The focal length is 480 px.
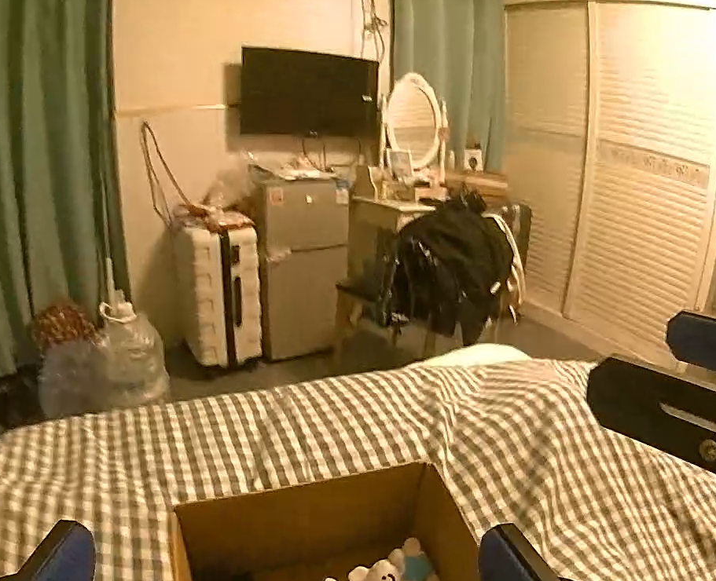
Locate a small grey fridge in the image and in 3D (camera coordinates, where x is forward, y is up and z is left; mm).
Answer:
(299, 264), at (2061, 110, 245)

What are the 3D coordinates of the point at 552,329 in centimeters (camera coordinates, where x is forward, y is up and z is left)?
(275.0, -18.7, -117.0)

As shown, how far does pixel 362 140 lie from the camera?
247.1 centimetres

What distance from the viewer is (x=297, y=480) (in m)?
0.460

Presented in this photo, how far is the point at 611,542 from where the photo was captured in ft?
1.319

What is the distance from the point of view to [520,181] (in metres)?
2.897

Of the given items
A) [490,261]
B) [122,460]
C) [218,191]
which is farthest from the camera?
[218,191]

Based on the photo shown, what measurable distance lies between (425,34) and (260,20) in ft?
3.082

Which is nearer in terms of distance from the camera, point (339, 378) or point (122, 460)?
point (122, 460)

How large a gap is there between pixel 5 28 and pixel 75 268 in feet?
4.051

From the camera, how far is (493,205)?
245.9 centimetres

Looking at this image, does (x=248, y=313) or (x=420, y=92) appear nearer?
(x=248, y=313)

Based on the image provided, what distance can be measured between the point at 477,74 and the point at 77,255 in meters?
2.446

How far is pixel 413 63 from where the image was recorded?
97.69 inches

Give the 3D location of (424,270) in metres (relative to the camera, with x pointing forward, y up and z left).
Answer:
(1.516, 0.066, -0.209)

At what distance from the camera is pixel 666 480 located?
466mm

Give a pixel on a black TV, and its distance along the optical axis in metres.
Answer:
(308, 90), 2.209 metres

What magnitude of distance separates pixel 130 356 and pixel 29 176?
103.6cm

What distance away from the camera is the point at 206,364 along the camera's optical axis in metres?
1.943

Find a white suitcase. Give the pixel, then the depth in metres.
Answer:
[221, 294], 1.867 metres

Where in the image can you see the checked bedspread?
(6, 505)

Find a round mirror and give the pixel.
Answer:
(414, 119)

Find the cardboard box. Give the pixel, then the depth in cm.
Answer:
[431, 488], 37.9 cm
